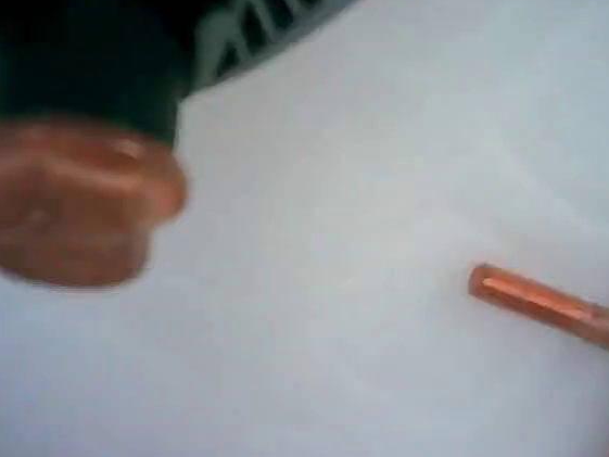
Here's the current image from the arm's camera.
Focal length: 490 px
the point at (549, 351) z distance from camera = 0.208 meters
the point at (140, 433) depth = 0.206 meters
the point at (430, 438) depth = 0.196 meters
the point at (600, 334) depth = 0.208 meters
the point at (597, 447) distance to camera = 0.189 meters
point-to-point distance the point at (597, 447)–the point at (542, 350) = 0.042 meters
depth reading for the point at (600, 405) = 0.197 meters
